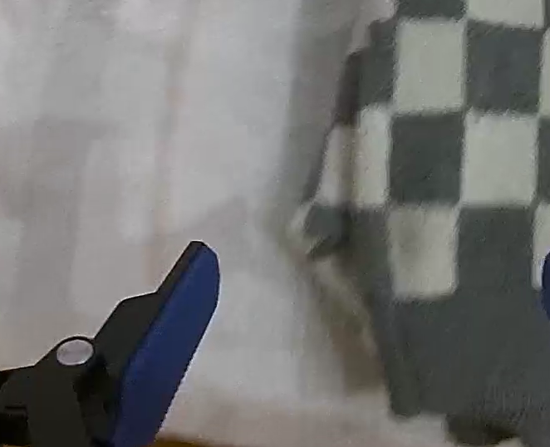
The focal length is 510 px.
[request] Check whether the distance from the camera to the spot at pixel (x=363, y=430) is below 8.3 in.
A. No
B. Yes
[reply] A
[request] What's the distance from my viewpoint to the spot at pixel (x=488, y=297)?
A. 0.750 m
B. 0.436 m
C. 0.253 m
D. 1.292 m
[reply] C
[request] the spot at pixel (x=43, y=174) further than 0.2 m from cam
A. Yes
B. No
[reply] A
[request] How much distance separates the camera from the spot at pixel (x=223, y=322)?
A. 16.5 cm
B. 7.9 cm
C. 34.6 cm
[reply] C
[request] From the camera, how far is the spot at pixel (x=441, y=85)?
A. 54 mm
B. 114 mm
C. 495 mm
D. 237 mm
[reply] D
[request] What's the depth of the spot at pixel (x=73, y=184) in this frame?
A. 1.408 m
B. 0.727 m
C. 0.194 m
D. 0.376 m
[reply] D
